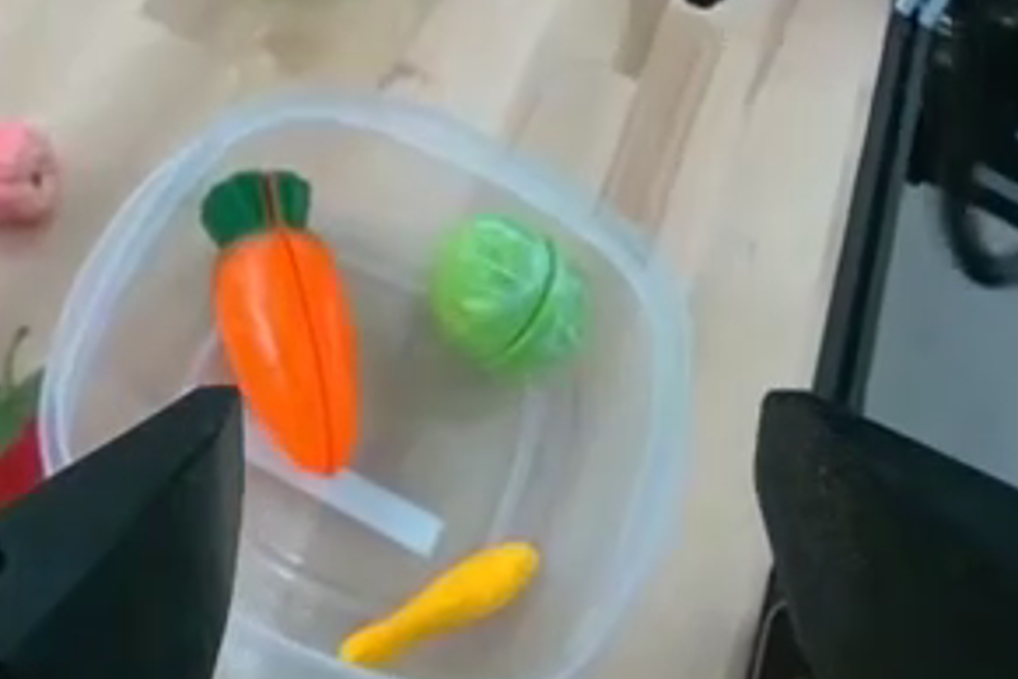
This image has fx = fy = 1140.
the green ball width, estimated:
4.7 cm
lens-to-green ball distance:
33.7 cm
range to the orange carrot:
31.8 cm
